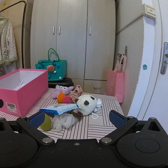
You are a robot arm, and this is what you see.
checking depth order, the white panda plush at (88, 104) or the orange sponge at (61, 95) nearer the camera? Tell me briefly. Closer: the white panda plush
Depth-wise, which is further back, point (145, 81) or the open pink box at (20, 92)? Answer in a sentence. It would be point (145, 81).
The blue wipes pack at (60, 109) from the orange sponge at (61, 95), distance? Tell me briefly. Around 12.7 centimeters.
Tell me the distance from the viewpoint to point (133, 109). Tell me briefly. Somewhere near 65.2 centimeters.
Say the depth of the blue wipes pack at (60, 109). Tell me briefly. About 27.8 centimeters.
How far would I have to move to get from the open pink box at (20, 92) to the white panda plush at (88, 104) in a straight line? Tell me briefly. Just about 23.7 centimeters.
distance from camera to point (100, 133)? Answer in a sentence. The depth is 28.4 centimeters.
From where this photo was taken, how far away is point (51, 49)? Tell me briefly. Estimated at 110.3 centimeters.
